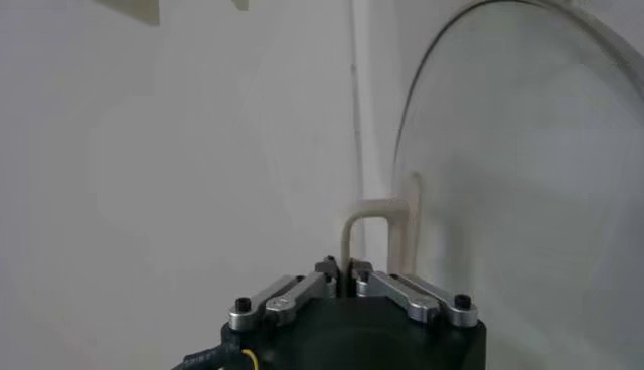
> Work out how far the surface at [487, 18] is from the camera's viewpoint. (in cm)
About 16.9 centimetres.
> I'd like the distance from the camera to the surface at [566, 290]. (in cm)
Roughly 13.4 centimetres from the viewpoint.
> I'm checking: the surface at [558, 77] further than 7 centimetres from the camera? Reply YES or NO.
YES
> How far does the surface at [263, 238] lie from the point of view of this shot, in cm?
Roughly 56.2 centimetres.
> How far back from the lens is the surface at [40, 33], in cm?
The depth is 46.4 centimetres.
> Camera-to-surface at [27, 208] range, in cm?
I'd say 51.0 centimetres.
